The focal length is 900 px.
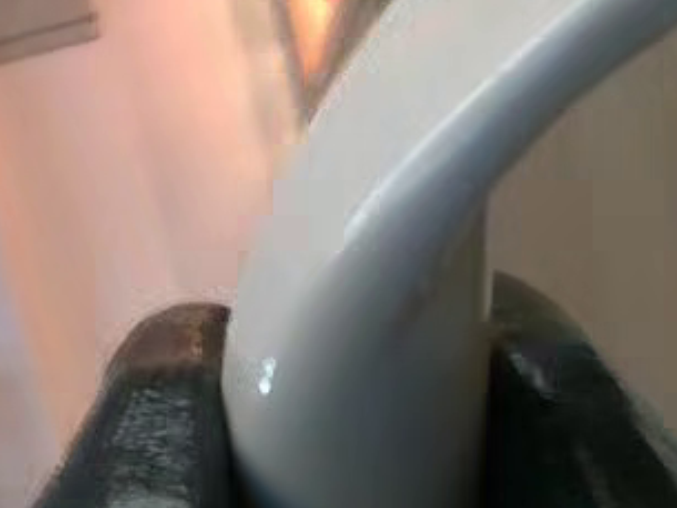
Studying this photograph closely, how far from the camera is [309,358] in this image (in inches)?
2.40

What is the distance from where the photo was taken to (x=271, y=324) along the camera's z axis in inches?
2.48

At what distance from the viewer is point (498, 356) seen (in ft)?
0.231

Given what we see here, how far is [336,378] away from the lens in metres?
0.061

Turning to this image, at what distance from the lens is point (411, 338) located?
0.199 feet

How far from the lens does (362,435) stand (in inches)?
2.42
